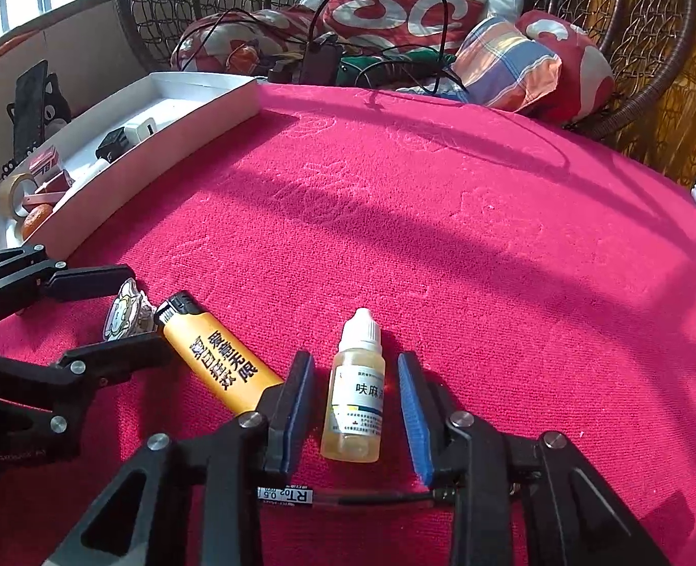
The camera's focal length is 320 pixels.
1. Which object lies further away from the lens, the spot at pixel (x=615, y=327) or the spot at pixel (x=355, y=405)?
spot at pixel (x=615, y=327)
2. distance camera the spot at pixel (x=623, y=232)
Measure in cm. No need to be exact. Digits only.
17
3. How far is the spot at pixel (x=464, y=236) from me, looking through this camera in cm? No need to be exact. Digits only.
17
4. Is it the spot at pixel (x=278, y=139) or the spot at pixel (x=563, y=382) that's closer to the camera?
spot at pixel (x=563, y=382)
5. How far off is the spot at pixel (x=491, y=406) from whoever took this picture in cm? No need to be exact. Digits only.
11
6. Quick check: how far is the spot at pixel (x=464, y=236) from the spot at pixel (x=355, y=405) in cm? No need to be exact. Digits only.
12
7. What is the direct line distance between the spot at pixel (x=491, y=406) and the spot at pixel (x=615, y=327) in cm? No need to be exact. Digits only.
10
